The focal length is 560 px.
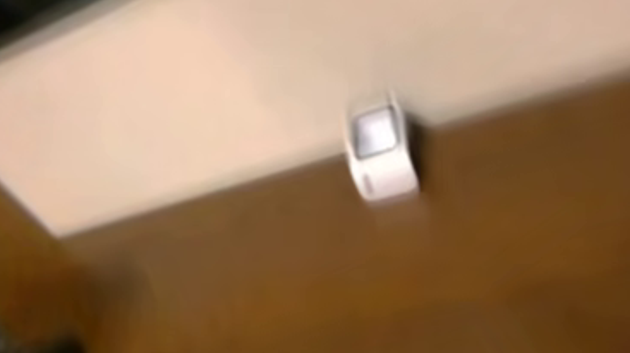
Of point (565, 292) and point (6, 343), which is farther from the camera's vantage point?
point (6, 343)

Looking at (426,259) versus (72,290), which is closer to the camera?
(426,259)

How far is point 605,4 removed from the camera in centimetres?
71.7

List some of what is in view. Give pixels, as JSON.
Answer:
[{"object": "broad pale band", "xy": [538, 2]}]

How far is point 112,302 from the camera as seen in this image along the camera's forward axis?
0.937 meters

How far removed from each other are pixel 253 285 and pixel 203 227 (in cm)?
21.9

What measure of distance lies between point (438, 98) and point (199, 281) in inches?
18.20

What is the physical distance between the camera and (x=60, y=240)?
120.9 centimetres

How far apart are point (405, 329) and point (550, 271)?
0.556 feet

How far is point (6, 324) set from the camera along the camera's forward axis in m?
1.041

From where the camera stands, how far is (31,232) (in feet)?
3.897

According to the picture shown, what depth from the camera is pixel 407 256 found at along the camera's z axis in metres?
0.699

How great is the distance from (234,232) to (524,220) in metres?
0.472

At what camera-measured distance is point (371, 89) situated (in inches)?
34.08

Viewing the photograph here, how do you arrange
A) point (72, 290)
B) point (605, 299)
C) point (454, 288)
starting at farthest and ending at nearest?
1. point (72, 290)
2. point (454, 288)
3. point (605, 299)

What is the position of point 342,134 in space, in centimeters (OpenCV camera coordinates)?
(4.8, -7.0, 92.9)

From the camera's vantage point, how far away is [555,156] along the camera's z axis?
707 millimetres

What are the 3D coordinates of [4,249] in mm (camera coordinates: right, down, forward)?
(-598, 141, 1127)
